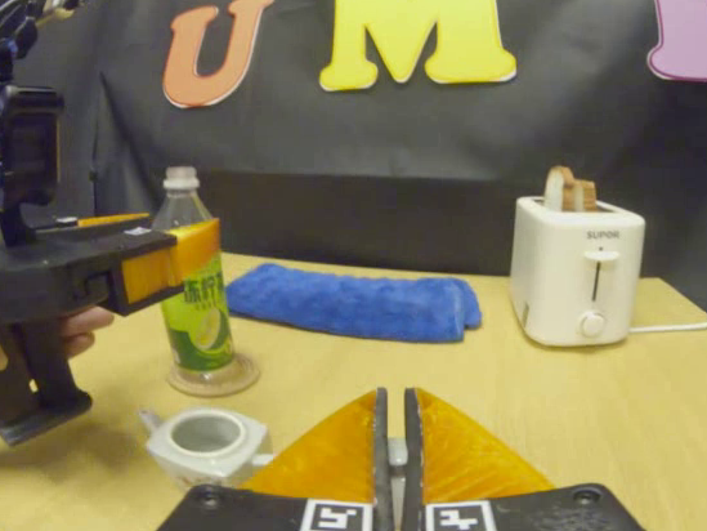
pixel (370, 249) z-depth - 0.728 metres.
distance camera to the bottle at (197, 302) - 0.338 metres.
Euclidean distance the folded blue cloth at (352, 304) to the small white teapot at (206, 441) - 0.341 metres.
camera-to-small white teapot at (206, 441) distance - 0.221 metres.
the white toaster at (577, 276) distance from viewpoint - 0.378 metres.
nearer to lens (the folded blue cloth at (352, 304) / pixel (71, 193)) - The folded blue cloth at (352, 304).
